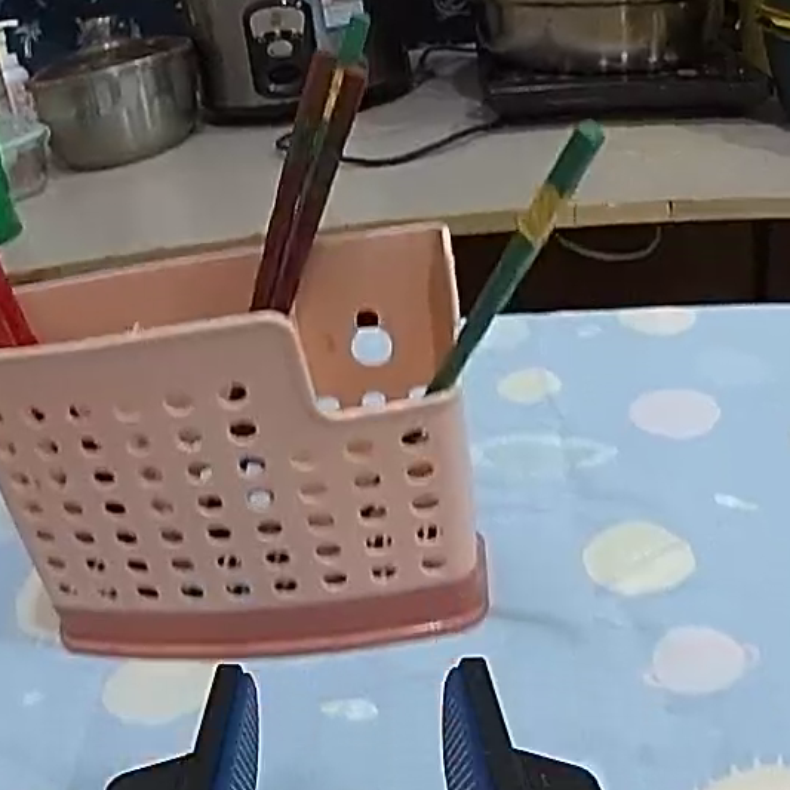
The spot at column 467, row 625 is 0.0 centimetres above the table.
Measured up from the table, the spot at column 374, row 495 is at 6.8 centimetres.
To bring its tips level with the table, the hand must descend 15.9 centimetres.
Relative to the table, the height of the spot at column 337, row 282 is 12.5 centimetres.
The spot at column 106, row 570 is 4.5 centimetres above the table.
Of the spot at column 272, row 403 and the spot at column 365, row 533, the spot at column 365, row 533 is lower.
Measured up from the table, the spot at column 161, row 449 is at 9.9 centimetres.
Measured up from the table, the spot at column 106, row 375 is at 13.1 centimetres.
